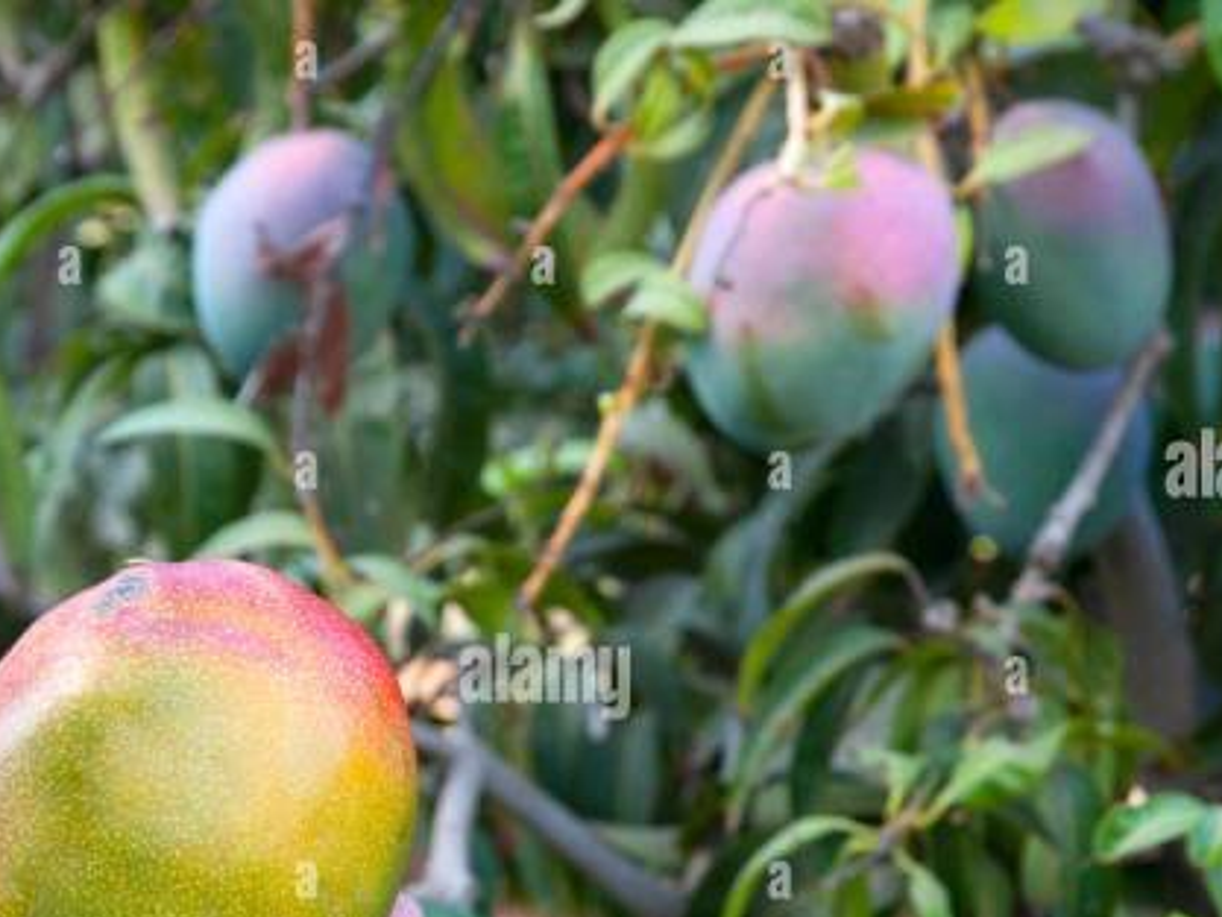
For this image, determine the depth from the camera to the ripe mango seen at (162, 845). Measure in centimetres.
83.8 cm
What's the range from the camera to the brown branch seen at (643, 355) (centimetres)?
125.7 cm
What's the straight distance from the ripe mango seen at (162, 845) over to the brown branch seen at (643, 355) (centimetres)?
45.7 cm
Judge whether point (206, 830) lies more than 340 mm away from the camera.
yes
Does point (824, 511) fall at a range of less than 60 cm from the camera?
no
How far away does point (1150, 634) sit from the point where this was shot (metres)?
1.523 m
